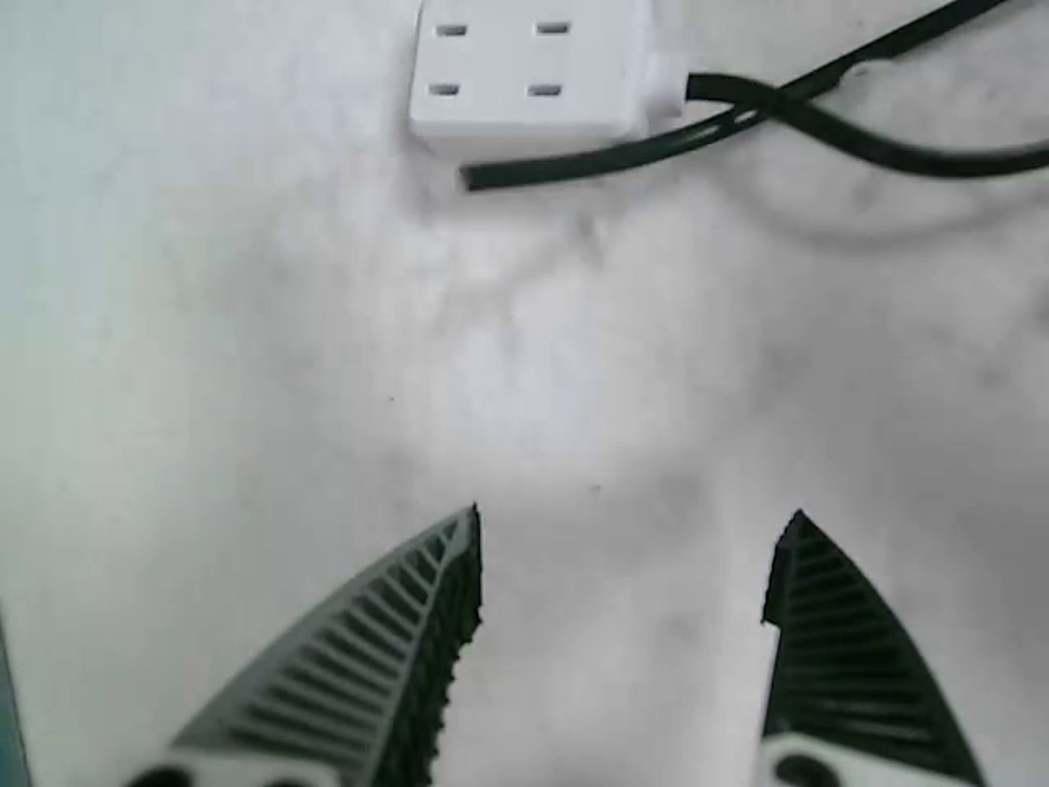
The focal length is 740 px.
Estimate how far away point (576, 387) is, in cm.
15.3
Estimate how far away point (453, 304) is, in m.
0.162
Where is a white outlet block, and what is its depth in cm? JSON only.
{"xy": [518, 77], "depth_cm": 14.2}
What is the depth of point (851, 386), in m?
0.139
